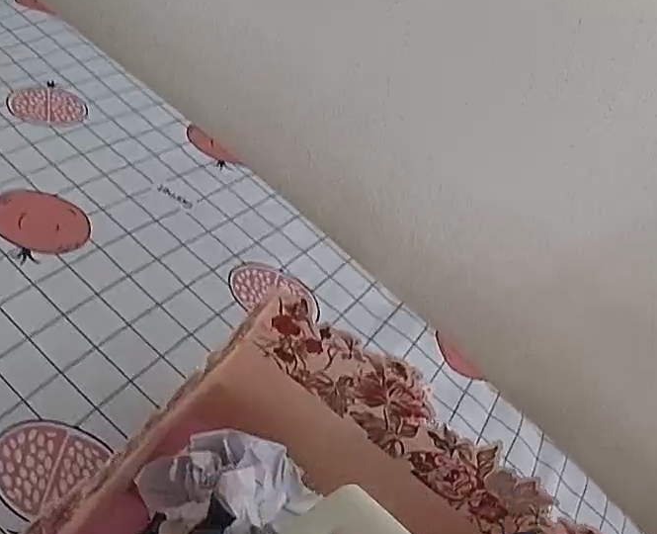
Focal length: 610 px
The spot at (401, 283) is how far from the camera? roughly 587 mm
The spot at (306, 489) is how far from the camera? roughly 313 mm
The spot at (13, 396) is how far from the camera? roughly 284 mm
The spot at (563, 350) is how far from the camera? roughly 535 mm
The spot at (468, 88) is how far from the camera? roughly 495 mm
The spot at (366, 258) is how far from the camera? roughly 595 mm
